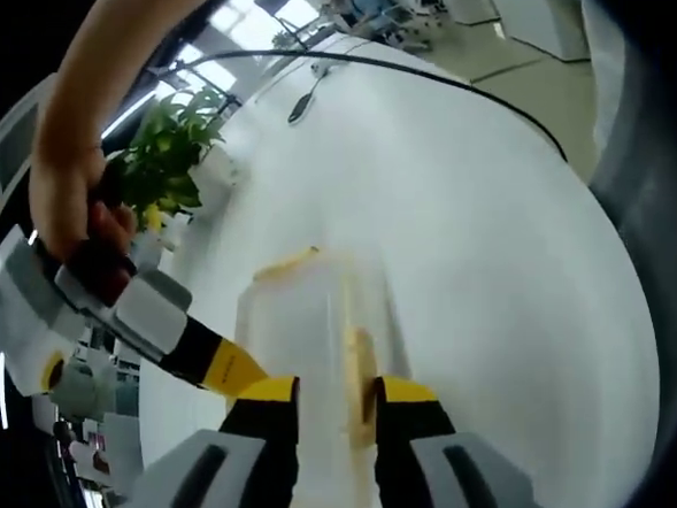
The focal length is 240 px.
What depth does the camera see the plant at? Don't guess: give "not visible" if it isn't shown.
370 millimetres
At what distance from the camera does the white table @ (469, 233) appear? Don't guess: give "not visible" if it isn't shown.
174 millimetres
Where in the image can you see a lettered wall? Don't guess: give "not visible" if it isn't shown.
not visible
